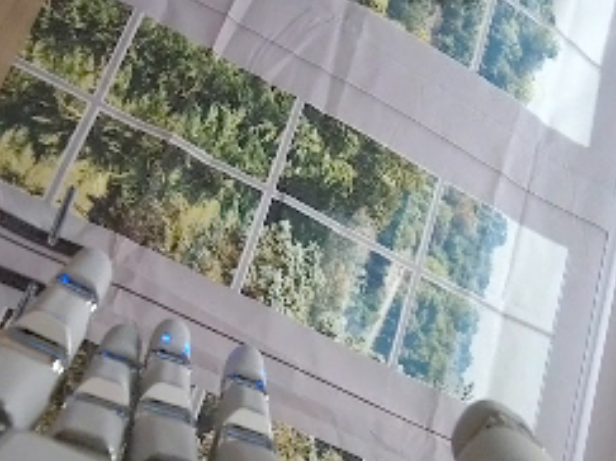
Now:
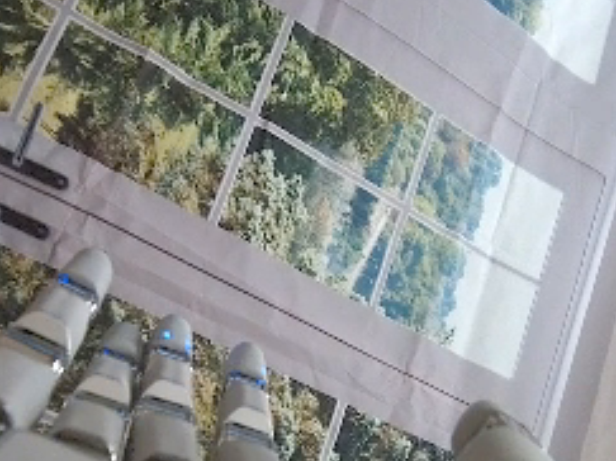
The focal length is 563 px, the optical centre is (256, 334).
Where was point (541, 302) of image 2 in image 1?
[555, 355]
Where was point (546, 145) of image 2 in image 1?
[547, 205]
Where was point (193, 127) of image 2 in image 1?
[215, 202]
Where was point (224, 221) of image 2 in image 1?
[246, 289]
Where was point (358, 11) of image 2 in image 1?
[363, 91]
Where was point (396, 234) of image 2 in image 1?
[410, 294]
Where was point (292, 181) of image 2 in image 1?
[309, 248]
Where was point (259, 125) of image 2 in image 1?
[276, 197]
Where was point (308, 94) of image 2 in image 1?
[320, 168]
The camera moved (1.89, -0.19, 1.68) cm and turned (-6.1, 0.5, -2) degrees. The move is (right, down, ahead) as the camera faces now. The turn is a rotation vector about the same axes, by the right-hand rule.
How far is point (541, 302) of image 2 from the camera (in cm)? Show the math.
In image 1: (555, 355)
Lens distortion: small
Without the rotation = (555, 355) rotated by (6.1, -0.5, 2) degrees = (549, 305)
Shift in x = 549 - 541 = 8 px, too small to triangulate
Estimated depth ≈ 69.6 cm
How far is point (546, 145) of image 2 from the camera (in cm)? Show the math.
In image 1: (547, 205)
Lens distortion: small, but non-square pixels can throw off triangulation
Estimated depth ≈ 70.9 cm
